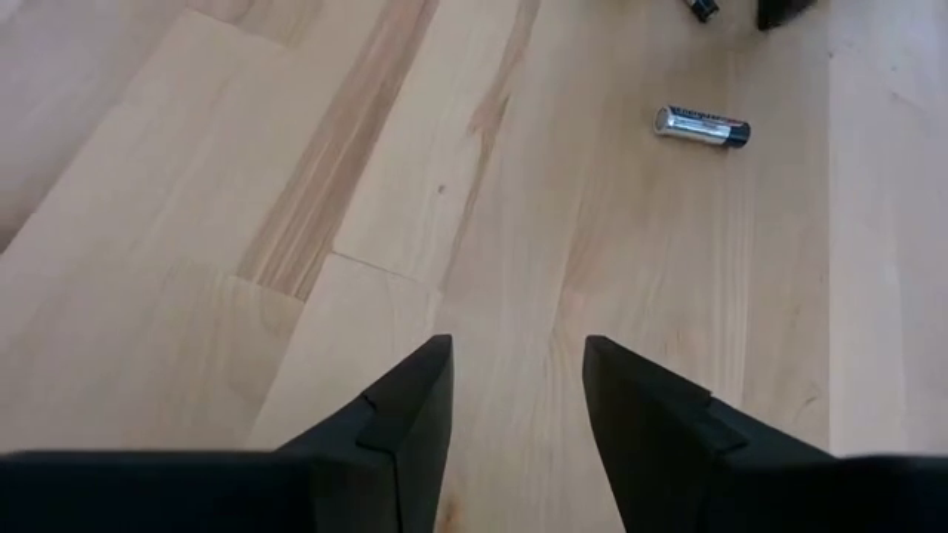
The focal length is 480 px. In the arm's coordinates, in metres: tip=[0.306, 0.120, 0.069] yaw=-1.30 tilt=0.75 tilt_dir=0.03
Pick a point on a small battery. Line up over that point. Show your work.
Small battery: pixel (679, 123)
Where the gripper would land: (459, 391)
Offset right in the picture: about 0.109 m
Offset up in the picture: about 0.134 m
Picture right, in the arm's axes = (cos(yaw), sin(yaw)) = (cos(-1.30), sin(-1.30)) = (0.267, -0.964)
Picture up, in the arm's axes = (-sin(yaw), cos(yaw)) = (0.964, 0.267)
Move = offset right * picture right + offset up * picture up = 0.109 * (0.267, -0.964) + 0.134 * (0.964, 0.267) = (0.158, -0.069) m
Goal = tip + move = (0.306, 0.120) + (0.158, -0.069) = (0.464, 0.051) m
Distance to move = sqrt(0.158^2 + (-0.069)^2) = 0.172 m
Lined up to begin with (within 0.02 m)? 0.172 >= 0.02, so no
